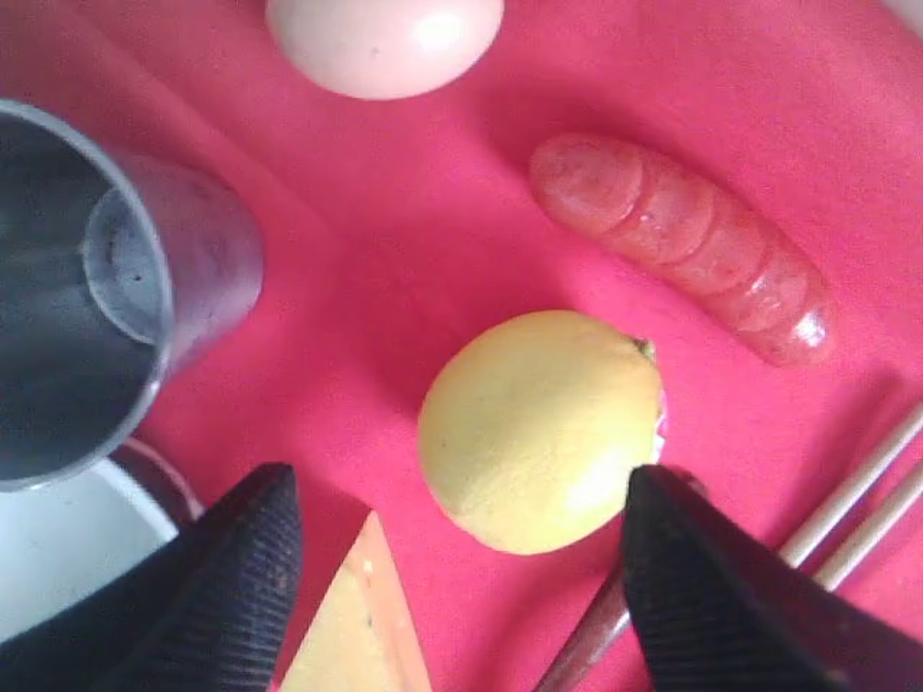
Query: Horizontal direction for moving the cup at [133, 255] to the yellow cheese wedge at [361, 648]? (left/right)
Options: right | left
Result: right
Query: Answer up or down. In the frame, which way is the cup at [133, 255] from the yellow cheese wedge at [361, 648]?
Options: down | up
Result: up
